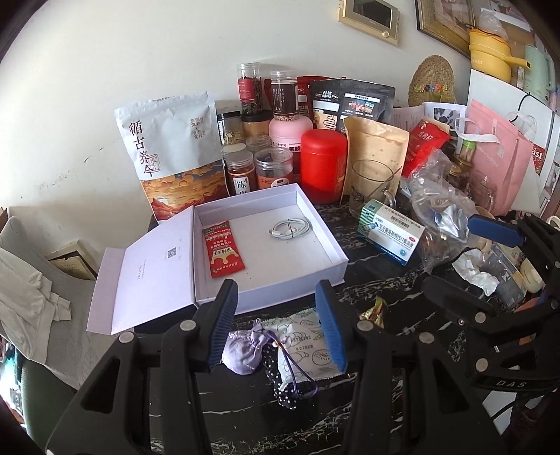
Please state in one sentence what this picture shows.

The picture shows an open white box holding a red packet and a coiled item on a dark speckled countertop, with a gripper in the foreground and jars and bags behind.

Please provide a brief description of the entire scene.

A dark speckled countertop holds an open white box containing a red packet and a pale coiled item, with small pouches and a crumpled wrapper in front of it. Behind the box stand stacked jars, a red canister and several bags against a white wall. Two blue-tipped gripper fingers extend from the bottom of the view, and a black robotic arm is visible on the right.

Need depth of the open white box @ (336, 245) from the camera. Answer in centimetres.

32.6

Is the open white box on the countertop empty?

No, the open white box is not empty.

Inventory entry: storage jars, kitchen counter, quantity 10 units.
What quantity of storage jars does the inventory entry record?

The inventory entry records a quantity of 10 units.

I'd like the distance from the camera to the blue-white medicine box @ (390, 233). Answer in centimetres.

34.0

